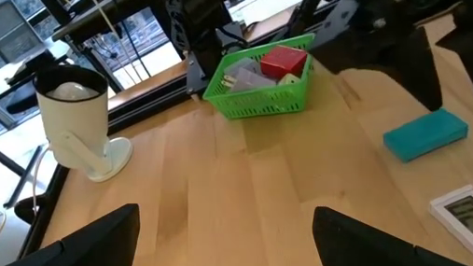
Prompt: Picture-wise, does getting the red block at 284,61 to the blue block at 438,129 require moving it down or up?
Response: down

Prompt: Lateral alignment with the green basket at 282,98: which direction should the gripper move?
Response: right

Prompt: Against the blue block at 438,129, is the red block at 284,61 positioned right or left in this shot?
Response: left

